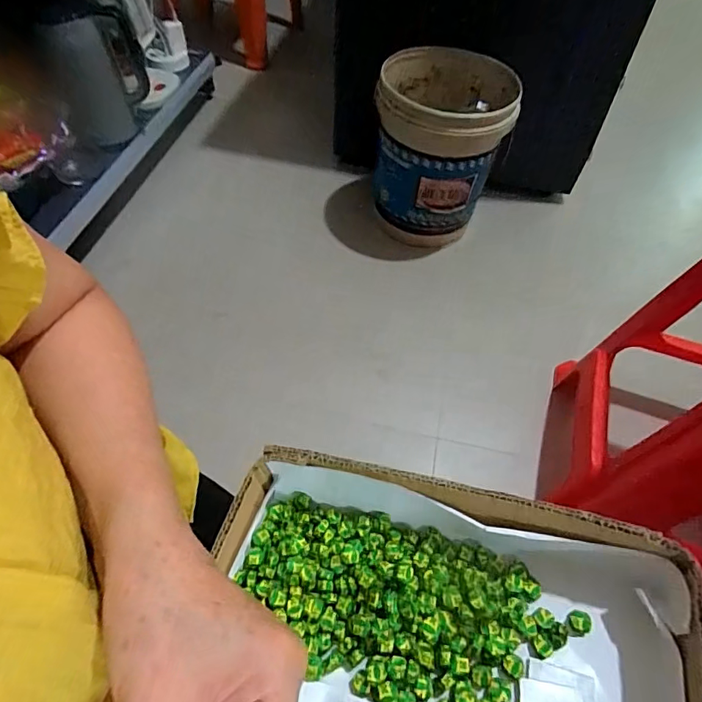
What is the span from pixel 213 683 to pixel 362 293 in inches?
35.60

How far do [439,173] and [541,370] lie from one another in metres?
0.42

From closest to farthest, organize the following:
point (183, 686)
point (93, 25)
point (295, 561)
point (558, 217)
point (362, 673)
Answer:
point (183, 686) → point (362, 673) → point (295, 561) → point (93, 25) → point (558, 217)

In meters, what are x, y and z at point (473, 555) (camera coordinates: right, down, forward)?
(0.084, 0.141, 0.314)

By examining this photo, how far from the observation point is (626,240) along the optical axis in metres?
1.08

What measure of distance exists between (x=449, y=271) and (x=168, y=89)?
0.83 metres

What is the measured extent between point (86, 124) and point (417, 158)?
2.349 feet

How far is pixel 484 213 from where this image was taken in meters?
1.17

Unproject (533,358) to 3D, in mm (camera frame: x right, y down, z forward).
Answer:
(357, 15, 893)

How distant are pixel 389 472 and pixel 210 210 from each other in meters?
1.10

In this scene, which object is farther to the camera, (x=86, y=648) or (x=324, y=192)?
(x=324, y=192)

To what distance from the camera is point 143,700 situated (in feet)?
0.51

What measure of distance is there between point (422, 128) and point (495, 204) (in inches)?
15.72

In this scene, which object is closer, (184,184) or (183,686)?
(183,686)

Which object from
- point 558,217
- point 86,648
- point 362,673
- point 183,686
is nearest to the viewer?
point 183,686

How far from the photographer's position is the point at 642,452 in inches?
21.93

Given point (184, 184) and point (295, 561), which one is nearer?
point (295, 561)

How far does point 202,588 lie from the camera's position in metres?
0.18

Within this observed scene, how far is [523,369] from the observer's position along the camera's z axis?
2.914 feet

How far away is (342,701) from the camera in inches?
10.86

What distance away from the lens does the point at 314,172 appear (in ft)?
3.85

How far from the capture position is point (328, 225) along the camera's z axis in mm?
1106

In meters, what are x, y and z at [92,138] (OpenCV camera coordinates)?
(-0.563, -0.463, 0.993)
